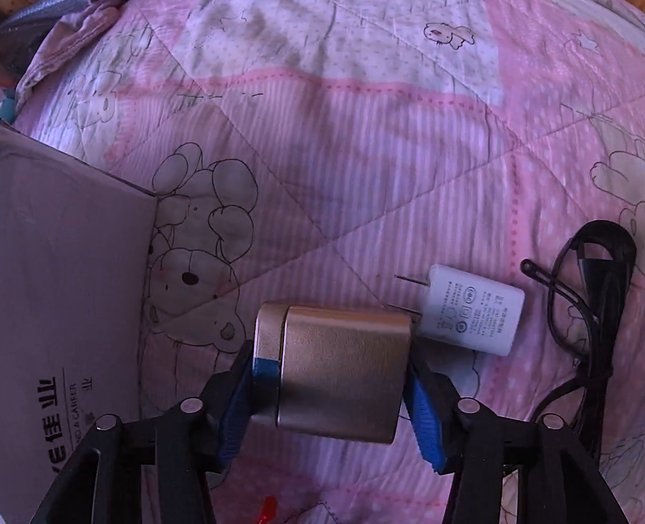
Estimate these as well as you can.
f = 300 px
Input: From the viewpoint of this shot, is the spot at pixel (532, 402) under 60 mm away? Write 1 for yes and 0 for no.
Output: 0
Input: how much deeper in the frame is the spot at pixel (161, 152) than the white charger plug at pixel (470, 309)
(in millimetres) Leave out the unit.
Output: 60
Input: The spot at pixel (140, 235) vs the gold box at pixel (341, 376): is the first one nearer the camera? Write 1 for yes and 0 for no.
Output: 0
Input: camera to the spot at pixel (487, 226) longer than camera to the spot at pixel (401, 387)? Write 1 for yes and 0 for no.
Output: 1
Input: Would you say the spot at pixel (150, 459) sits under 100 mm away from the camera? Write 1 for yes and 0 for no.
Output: 1
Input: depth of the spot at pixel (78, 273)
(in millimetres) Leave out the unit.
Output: 110
